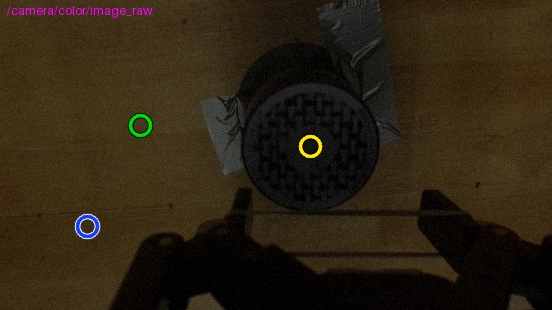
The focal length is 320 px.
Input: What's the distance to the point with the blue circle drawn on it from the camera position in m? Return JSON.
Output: {"answer_m": 0.322}
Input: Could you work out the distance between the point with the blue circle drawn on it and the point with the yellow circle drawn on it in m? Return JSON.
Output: {"answer_m": 0.283}
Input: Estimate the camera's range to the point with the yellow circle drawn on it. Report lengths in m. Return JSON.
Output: {"answer_m": 0.147}
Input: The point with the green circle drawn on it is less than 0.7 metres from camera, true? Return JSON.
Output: {"answer": true}
